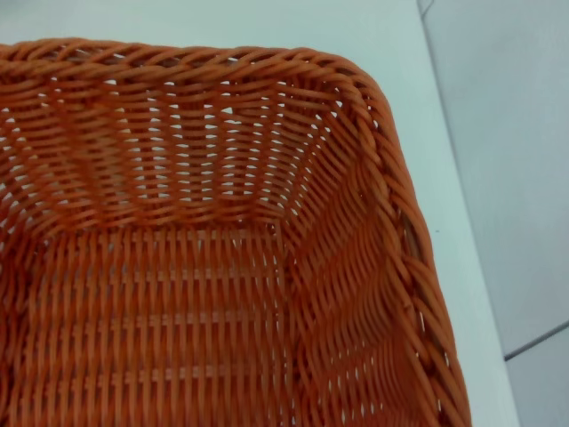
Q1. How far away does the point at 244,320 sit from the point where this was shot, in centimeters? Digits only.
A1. 31.8

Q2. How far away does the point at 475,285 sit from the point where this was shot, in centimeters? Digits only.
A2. 38.3

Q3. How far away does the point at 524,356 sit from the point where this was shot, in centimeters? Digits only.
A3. 33.4

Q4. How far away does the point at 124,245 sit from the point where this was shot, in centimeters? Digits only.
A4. 32.9

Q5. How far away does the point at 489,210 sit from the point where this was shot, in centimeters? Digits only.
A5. 39.5

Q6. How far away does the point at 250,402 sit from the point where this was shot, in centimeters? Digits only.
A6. 29.5

